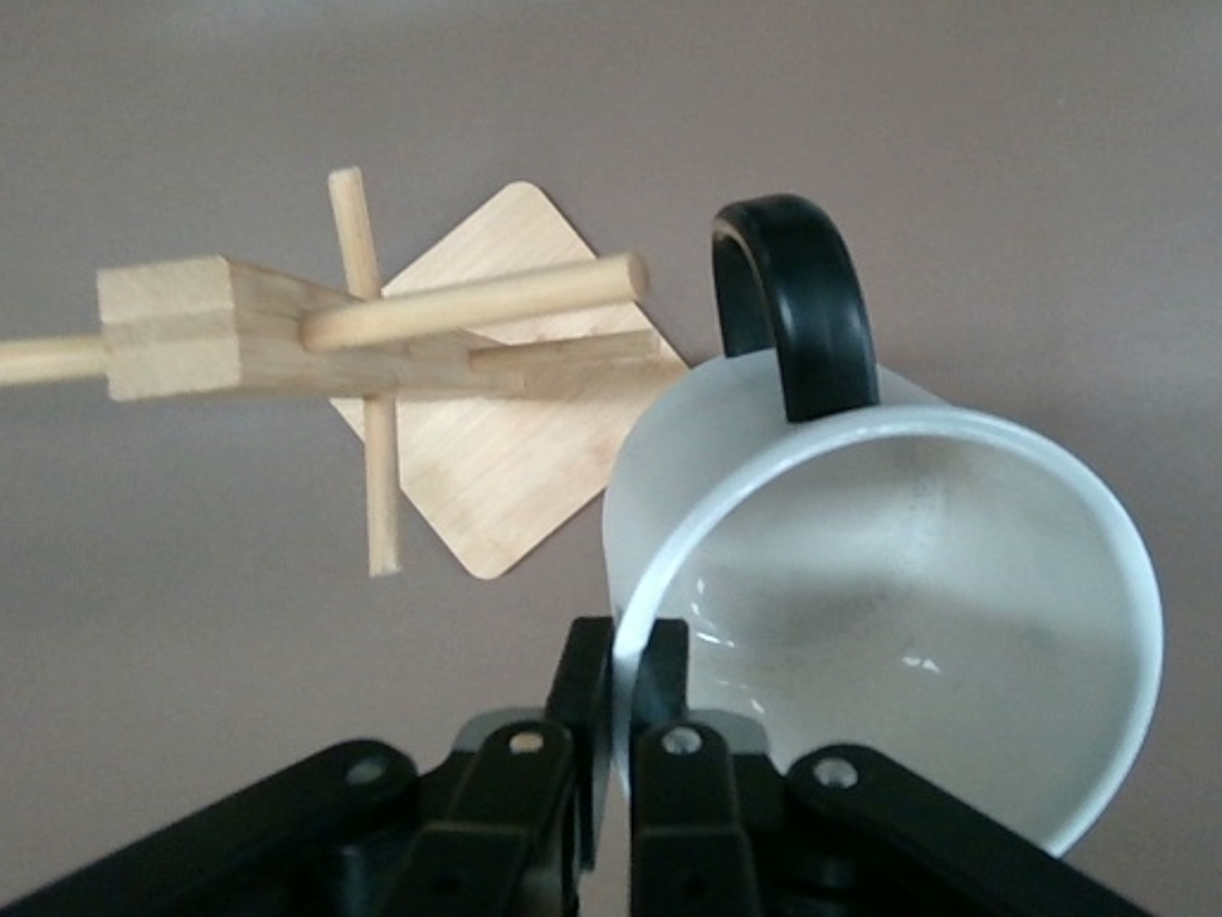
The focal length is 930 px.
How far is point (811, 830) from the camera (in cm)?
10.6
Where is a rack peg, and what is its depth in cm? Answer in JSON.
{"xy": [487, 306], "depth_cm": 18.6}
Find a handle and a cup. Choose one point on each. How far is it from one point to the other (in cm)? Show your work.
Handle: at (792, 306), depth ≈ 15.3 cm
Cup: at (915, 608), depth ≈ 22.2 cm
Offset across the image ≈ 7.9 cm
Depth offset = 22.2 - 15.3 = 6.9 cm
Distance = sqrt(offset across the image^2 + depth offset^2) = sqrt(7.9^2 + 6.9^2) = 10.5 cm
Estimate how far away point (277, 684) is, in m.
0.503
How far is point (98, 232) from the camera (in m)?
0.516
